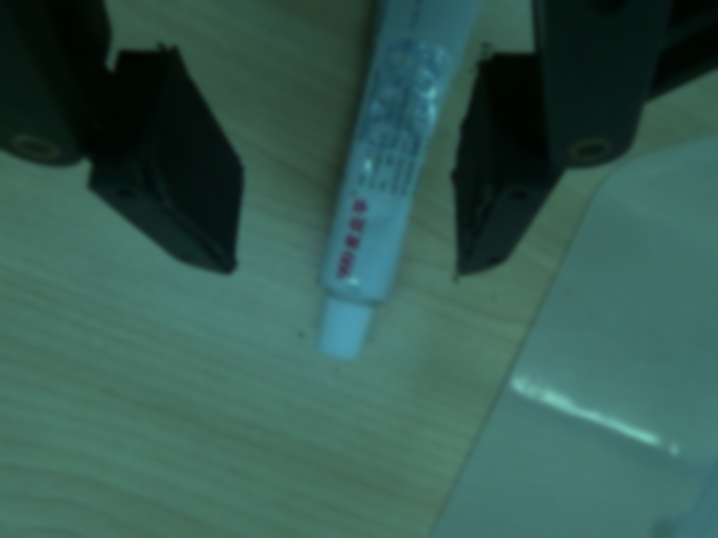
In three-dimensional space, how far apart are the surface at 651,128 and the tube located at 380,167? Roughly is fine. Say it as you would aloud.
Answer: Nine centimetres
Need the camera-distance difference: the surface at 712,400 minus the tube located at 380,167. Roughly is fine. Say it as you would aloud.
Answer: Two centimetres
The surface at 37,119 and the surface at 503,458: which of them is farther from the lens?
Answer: The surface at 503,458
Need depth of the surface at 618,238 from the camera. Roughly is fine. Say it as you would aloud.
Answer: Fifteen centimetres
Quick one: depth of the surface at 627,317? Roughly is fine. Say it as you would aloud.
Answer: Fifteen centimetres
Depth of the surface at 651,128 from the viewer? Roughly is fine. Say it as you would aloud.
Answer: Fifteen centimetres
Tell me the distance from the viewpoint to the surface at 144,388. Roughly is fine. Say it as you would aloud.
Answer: Fifteen centimetres
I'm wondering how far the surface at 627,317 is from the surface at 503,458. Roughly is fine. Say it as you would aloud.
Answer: Six centimetres
